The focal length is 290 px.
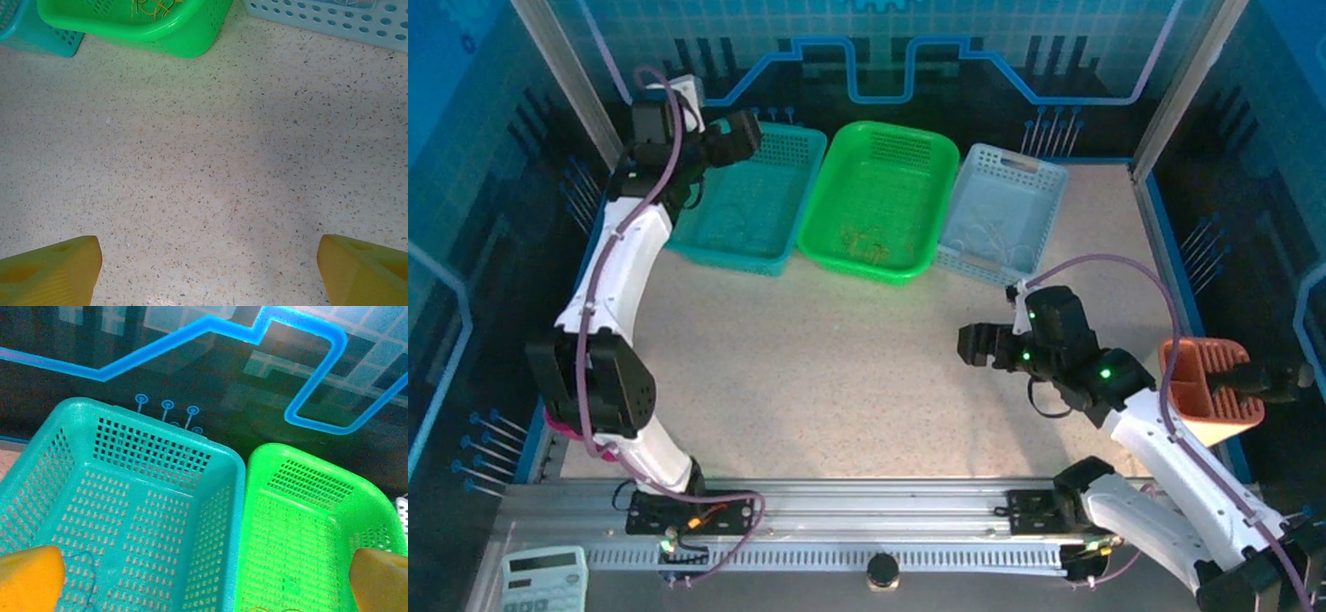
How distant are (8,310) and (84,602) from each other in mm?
331

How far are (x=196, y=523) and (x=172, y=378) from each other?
21.7 centimetres

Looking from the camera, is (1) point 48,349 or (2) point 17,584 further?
(1) point 48,349

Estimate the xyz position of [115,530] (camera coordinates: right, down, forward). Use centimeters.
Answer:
(-12.3, 9.8, 39.8)

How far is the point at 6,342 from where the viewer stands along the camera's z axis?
0.321 metres

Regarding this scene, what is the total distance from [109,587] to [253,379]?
31.9cm

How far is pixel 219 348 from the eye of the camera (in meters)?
0.336

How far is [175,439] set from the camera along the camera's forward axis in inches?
16.01

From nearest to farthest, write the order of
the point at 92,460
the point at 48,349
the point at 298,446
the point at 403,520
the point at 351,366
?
the point at 48,349
the point at 351,366
the point at 92,460
the point at 298,446
the point at 403,520

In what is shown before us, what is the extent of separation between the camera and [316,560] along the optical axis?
18.78 inches

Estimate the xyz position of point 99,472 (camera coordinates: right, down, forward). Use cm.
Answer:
(-15.9, 2.0, 43.8)

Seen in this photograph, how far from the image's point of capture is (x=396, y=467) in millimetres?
545

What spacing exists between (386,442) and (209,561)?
363mm

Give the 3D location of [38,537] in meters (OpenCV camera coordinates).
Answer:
(-0.207, 0.098, 0.356)

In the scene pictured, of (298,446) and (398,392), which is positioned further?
(298,446)

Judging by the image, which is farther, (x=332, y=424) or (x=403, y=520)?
(x=403, y=520)

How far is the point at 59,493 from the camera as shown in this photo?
39.3 centimetres

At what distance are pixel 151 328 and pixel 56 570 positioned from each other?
286mm

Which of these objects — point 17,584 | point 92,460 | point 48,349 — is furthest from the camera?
point 92,460

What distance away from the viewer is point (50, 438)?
344mm

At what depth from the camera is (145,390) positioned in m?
0.383

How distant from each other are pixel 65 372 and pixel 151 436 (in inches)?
5.35

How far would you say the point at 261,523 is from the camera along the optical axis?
0.481 meters
